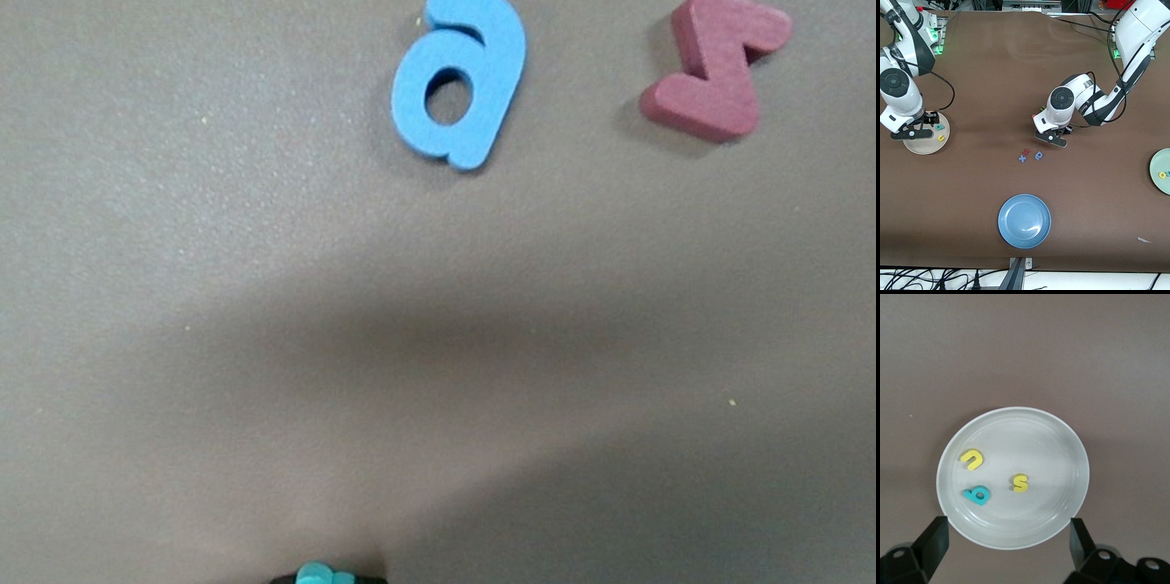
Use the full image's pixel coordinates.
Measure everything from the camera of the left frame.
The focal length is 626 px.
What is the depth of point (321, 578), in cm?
15.2
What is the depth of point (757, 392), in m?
0.148
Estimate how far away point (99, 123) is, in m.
0.135
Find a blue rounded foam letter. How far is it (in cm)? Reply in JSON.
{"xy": [457, 71], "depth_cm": 12.8}
